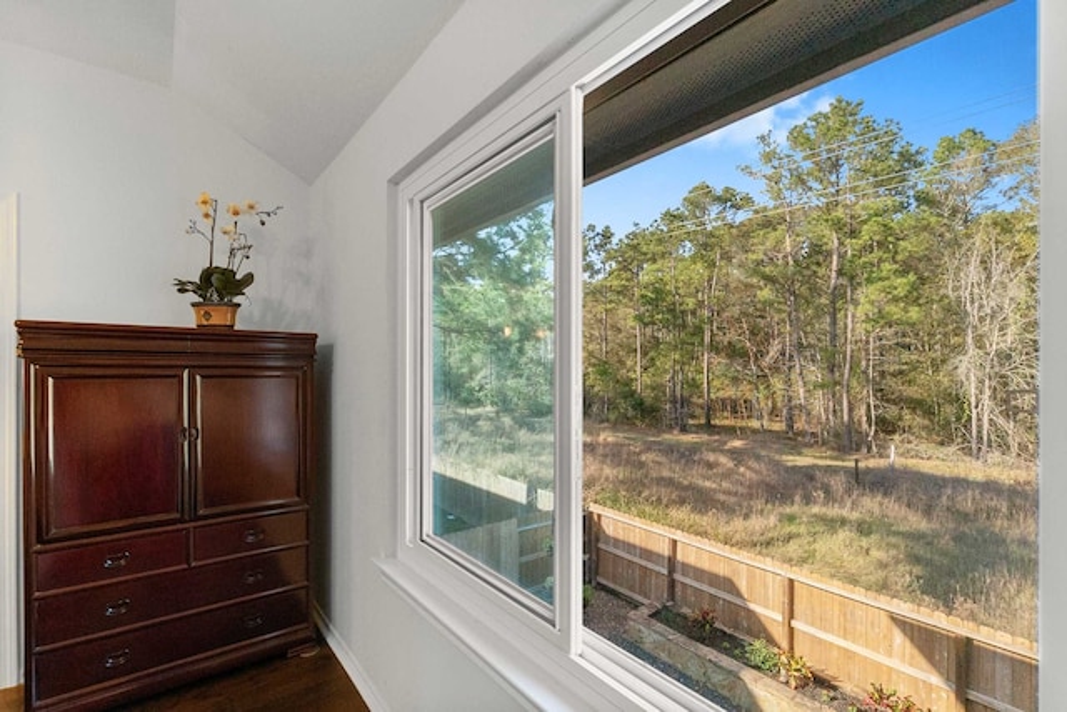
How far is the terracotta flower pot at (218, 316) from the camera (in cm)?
227.9
